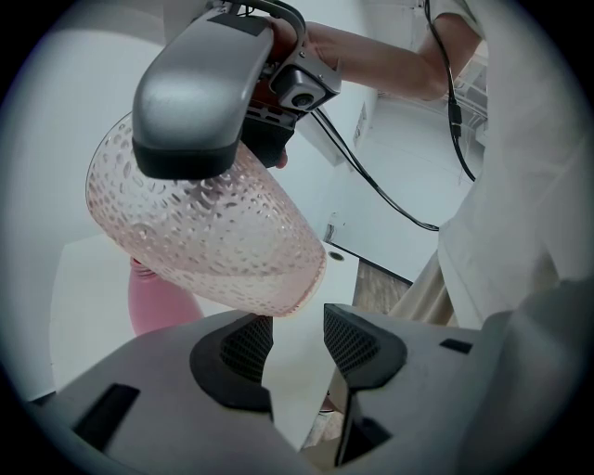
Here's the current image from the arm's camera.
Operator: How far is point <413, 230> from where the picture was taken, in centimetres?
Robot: The camera is 190.0 cm from point <413, 230>.
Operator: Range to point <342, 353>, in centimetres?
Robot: Depth: 8.5 cm.
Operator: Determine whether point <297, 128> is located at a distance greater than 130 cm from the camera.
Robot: no
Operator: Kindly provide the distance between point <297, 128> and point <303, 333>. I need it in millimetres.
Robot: Somewhere around 1081 mm.
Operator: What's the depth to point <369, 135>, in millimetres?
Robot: Maybe 1924 mm.
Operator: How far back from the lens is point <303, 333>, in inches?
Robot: 8.5 in.
